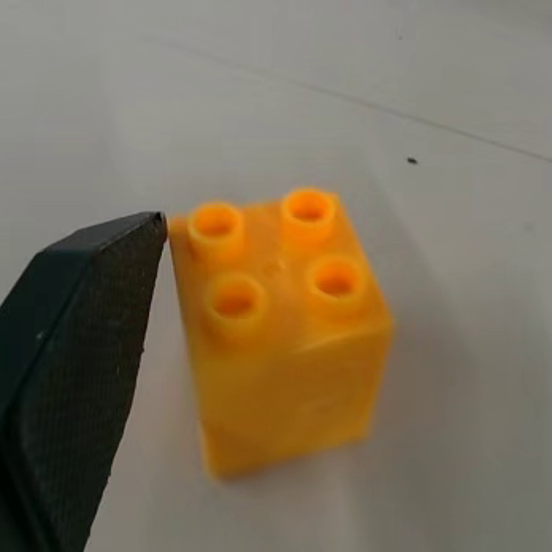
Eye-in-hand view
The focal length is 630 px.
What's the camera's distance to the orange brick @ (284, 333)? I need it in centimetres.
9.8
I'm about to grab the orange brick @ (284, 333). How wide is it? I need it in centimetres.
3.3
